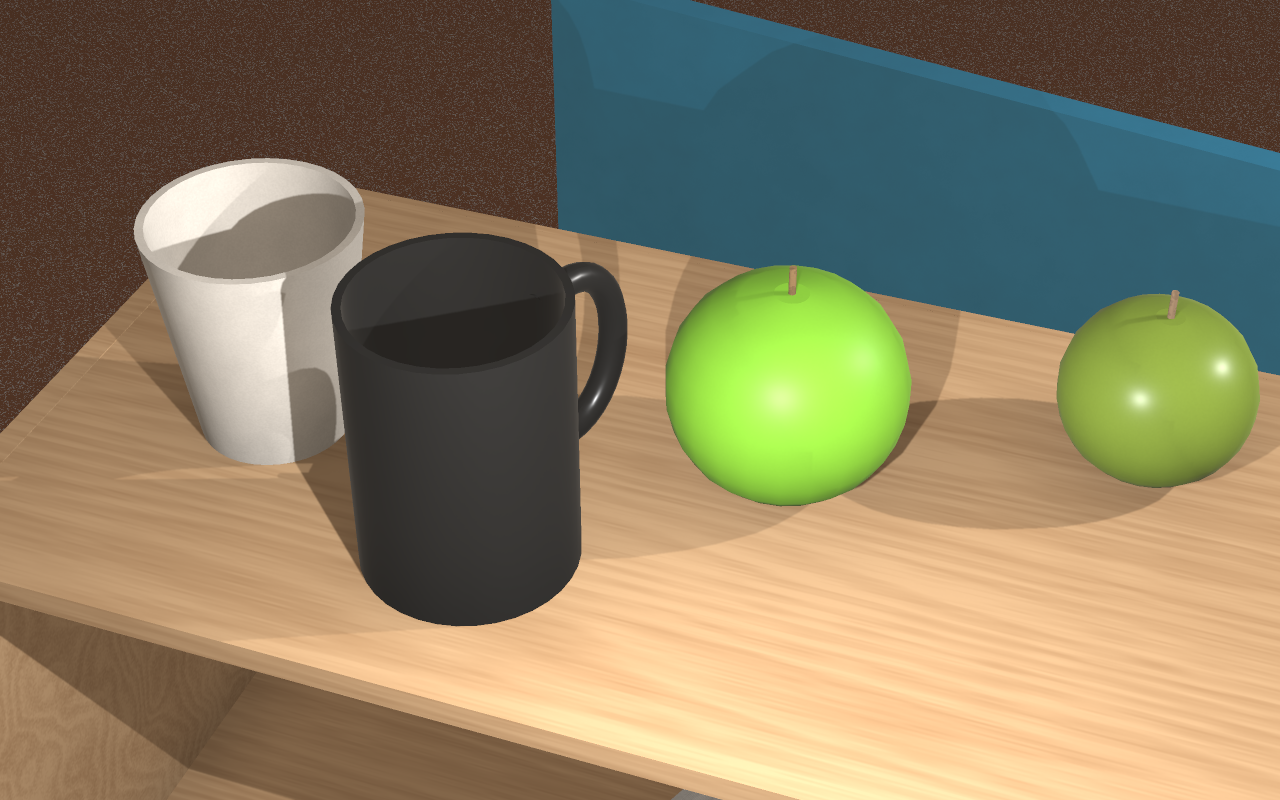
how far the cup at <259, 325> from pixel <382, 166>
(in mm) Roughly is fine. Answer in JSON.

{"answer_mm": 2642}

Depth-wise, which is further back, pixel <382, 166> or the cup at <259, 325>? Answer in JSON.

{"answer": "pixel <382, 166>"}

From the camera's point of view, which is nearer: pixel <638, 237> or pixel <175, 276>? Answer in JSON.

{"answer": "pixel <175, 276>"}

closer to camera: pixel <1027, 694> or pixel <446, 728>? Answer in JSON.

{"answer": "pixel <1027, 694>"}

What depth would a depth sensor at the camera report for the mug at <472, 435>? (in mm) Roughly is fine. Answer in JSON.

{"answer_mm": 635}

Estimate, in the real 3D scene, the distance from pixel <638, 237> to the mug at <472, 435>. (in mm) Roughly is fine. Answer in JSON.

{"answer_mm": 960}

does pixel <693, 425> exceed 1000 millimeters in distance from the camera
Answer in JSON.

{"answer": false}

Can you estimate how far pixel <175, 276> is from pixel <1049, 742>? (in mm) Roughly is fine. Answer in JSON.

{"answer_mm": 314}

